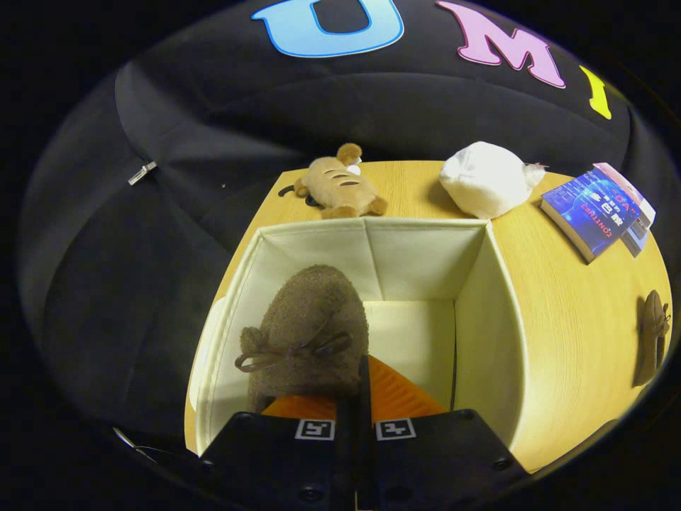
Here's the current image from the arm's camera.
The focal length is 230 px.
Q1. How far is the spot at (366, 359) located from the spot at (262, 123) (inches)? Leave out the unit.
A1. 24.9

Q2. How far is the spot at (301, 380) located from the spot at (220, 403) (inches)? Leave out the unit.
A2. 3.4

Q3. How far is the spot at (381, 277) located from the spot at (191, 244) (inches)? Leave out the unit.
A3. 26.5

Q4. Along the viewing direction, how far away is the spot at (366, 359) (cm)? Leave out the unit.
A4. 12.8

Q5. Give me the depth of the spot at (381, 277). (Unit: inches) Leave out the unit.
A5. 9.4

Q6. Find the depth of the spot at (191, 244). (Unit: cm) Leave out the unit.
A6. 64.9

